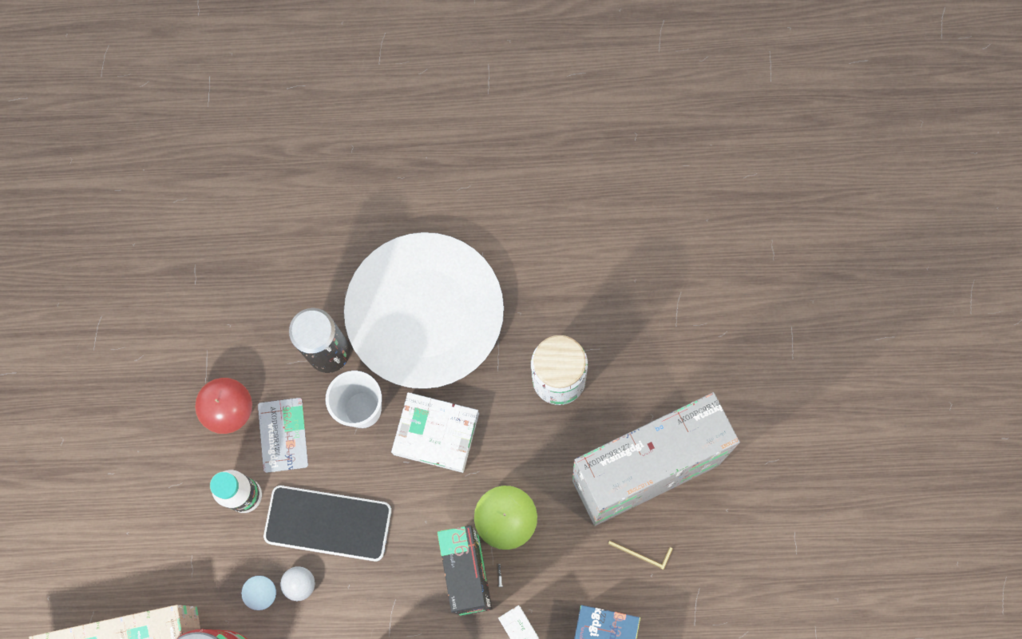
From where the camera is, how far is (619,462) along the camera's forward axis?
5.103 ft

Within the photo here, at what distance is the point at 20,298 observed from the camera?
1.835m

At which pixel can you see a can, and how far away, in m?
[319, 340], 1.674 m

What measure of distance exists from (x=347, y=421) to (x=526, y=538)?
0.839 ft

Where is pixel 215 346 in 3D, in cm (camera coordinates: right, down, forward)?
(-36.6, 3.3, 181.4)

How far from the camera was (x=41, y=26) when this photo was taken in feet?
6.279

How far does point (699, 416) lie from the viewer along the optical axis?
156.3 cm

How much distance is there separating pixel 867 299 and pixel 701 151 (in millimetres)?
277

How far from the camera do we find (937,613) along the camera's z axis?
171.9cm

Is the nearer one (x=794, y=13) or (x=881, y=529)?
(x=881, y=529)

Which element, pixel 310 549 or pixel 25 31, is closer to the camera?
pixel 310 549

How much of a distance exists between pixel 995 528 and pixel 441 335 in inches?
27.59

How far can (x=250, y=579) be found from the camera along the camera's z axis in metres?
1.722

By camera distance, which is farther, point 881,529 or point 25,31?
point 25,31

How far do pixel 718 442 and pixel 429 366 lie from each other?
404 millimetres

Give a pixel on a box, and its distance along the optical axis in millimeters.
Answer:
(465,570), 1568 millimeters

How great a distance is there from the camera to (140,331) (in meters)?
1.821

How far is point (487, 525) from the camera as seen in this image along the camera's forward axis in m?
1.695

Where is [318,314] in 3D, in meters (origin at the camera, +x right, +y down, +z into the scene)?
(-0.221, -0.006, 1.681)
